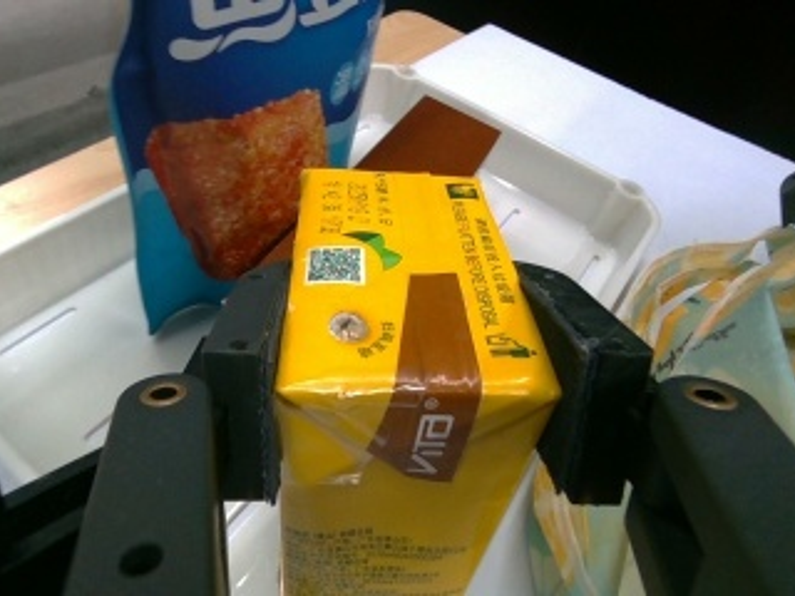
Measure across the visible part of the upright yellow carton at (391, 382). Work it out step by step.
True size ~ 4.2 cm
Edge pixels: (277, 382), (557, 382)
Size in pixels = 557 - 277 = 280 px
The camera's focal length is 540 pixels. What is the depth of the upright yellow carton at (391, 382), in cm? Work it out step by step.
Distance = focal length * true size / size in pixels = 540 * 4.2 / 280 = 8.1 cm
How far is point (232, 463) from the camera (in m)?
0.078
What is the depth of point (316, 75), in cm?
19.0
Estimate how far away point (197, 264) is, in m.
0.227
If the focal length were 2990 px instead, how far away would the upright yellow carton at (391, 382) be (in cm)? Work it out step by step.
Distance = focal length * true size / size in pixels = 2990 * 4.2 / 280 = 44.9 cm
